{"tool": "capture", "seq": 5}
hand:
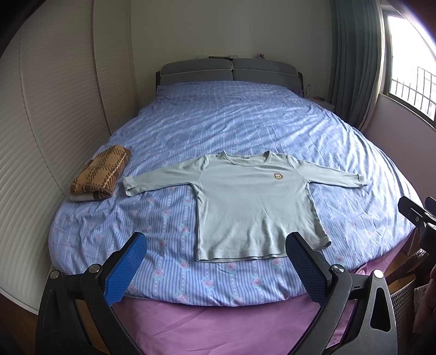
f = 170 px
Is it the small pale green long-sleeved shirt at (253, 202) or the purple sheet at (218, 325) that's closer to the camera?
It looks like the purple sheet is nearer.
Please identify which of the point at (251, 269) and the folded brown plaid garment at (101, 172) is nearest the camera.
The closer one is the point at (251, 269).
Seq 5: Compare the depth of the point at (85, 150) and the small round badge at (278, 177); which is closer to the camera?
I'd say the small round badge at (278, 177).
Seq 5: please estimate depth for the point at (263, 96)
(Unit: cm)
About 134.9 cm.
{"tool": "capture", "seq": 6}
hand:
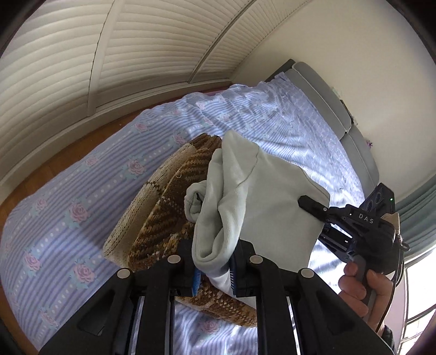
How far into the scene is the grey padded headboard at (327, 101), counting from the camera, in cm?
126.6 cm.
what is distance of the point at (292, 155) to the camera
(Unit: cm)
Maybe 44.5 cm.
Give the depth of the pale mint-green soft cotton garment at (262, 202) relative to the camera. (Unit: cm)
The pale mint-green soft cotton garment at (262, 202) sits about 15.2 cm away.
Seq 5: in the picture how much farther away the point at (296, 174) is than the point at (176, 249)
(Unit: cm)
The point at (296, 174) is 15.7 cm farther back.
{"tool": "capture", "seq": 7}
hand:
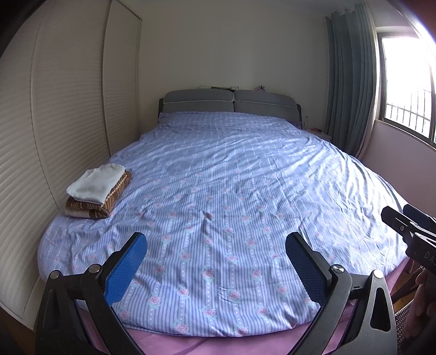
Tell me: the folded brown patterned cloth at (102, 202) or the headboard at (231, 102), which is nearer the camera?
Closer: the folded brown patterned cloth
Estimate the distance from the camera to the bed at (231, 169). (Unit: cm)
66.9 cm, roughly.
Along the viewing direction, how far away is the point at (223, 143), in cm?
The point at (223, 143) sits about 96.8 cm away.
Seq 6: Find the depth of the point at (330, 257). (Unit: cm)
33.9 cm.
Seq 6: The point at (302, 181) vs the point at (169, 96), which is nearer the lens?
Pretty sure it's the point at (302, 181).
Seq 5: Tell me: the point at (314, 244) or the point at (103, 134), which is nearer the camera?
The point at (314, 244) is nearer.
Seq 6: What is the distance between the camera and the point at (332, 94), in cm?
Roughly 124.7 cm from the viewpoint.
